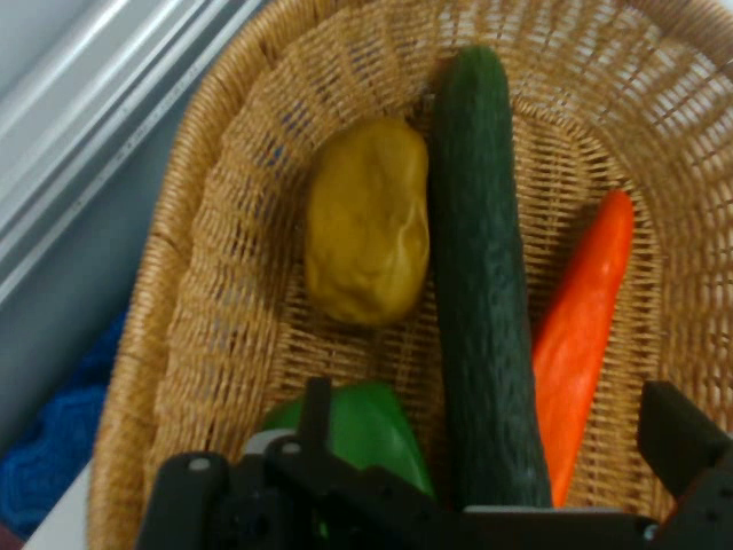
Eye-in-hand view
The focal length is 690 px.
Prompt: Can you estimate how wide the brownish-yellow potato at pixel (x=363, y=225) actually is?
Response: 2.0 inches

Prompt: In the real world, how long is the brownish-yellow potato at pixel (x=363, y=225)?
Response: 3.5 inches

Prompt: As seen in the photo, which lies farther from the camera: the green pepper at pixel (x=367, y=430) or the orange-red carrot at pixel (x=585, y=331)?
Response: the orange-red carrot

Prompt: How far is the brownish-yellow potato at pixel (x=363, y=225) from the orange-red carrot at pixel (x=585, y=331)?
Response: 4.1 inches

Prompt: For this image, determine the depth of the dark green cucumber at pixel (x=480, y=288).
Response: 10.4 inches

